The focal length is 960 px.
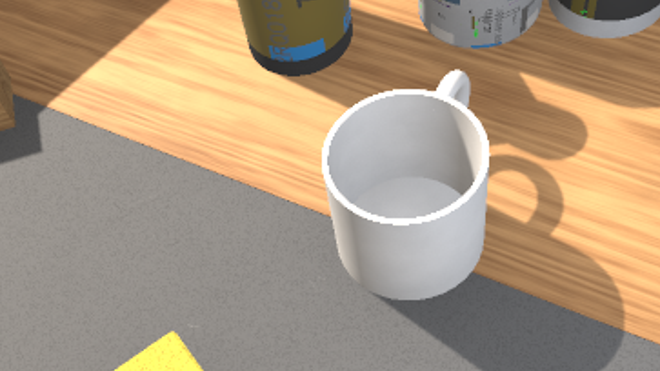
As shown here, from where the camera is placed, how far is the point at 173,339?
503 mm

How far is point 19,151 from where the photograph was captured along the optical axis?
2.043ft

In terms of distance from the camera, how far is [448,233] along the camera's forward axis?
48.5 centimetres

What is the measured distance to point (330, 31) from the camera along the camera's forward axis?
0.608 meters

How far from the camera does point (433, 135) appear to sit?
0.535 m

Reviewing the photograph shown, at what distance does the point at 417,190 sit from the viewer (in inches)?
22.39

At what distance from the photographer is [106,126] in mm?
625
